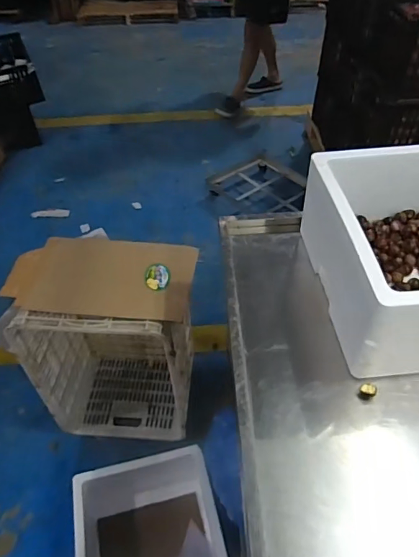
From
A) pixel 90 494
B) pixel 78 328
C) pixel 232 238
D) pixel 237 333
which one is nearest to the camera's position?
pixel 237 333

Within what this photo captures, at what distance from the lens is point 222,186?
2405mm

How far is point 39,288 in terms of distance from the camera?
4.128ft

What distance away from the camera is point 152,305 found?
45.93 inches

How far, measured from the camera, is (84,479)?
124.9cm

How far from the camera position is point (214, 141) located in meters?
2.789

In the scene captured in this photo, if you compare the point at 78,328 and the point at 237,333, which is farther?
the point at 78,328

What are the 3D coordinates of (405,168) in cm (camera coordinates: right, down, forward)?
(39.1, -21.9, 89.2)

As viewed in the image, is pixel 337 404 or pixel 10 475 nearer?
pixel 337 404

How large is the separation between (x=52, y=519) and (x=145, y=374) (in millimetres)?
545

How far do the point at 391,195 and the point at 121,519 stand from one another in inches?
44.48

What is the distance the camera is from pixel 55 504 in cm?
137.2

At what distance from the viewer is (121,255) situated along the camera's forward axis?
1299mm

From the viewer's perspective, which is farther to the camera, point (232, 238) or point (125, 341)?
point (125, 341)

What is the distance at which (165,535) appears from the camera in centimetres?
129.4

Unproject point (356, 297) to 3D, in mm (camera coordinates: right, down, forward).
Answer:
(214, 27, 654)

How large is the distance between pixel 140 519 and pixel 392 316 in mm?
1058

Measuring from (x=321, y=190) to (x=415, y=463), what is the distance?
1.461 ft

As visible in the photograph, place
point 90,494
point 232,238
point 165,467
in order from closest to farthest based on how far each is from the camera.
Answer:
point 232,238
point 90,494
point 165,467

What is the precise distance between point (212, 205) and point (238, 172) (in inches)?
10.06

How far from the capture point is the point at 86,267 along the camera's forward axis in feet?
4.249

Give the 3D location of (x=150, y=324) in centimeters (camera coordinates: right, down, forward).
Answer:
(-14.4, 11.3, 110.2)

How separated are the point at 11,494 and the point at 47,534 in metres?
0.218
